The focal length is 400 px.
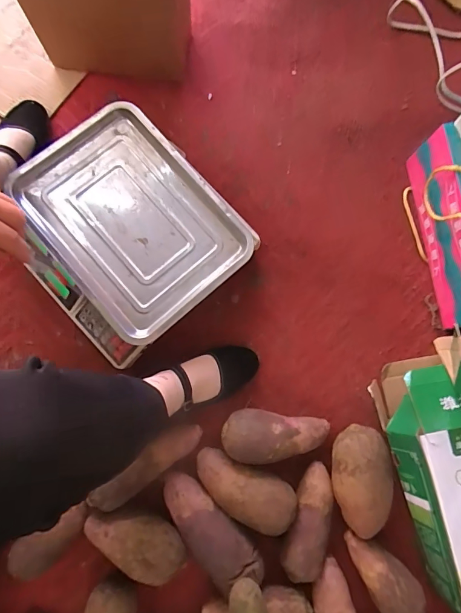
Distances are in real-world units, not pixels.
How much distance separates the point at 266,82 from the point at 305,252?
367 mm

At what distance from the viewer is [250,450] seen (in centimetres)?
64.0

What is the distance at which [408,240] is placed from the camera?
2.456 ft

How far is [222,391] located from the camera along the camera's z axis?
68.3 centimetres

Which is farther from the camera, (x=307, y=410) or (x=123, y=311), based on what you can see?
(x=307, y=410)

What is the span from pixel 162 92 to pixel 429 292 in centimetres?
65.5

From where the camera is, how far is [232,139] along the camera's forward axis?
0.761m

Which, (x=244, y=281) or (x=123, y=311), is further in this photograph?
(x=244, y=281)

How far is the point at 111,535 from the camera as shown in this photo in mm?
620

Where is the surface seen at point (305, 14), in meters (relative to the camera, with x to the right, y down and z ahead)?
(0.160, -0.622, 0.801)

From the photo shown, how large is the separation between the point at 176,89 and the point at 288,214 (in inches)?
13.49

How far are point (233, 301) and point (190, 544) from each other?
0.386m

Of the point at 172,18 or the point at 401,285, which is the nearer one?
the point at 172,18

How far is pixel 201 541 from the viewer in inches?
24.02

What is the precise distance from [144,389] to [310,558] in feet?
1.250

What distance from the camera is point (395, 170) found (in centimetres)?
76.2

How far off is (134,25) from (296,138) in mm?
349

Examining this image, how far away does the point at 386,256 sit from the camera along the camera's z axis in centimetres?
73.8

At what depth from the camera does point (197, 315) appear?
2.339ft

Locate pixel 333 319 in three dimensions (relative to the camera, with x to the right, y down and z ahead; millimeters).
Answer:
(189, 21, 732)

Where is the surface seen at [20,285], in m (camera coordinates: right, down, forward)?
(-0.378, -0.039, 0.715)
